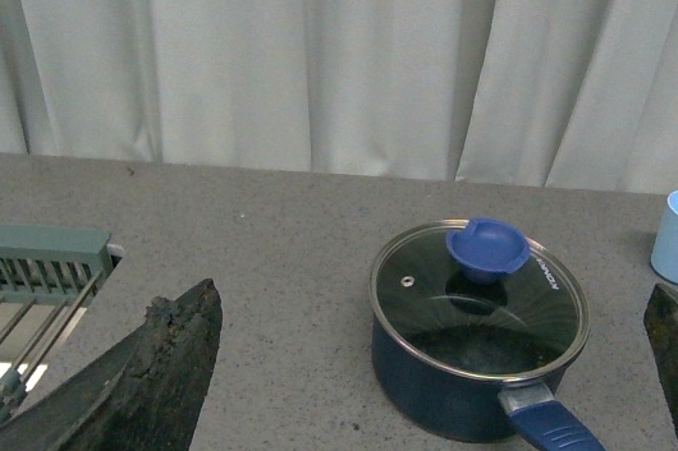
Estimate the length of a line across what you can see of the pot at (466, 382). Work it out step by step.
Physical span ≈ 14.5 cm
Edges: (392, 401), (580, 350)
Apparent span = √((580 - 392)² + (401 - 350)²) = 195 px
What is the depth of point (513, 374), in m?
0.330
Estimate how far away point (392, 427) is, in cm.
39.3
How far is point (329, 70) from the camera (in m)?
0.637
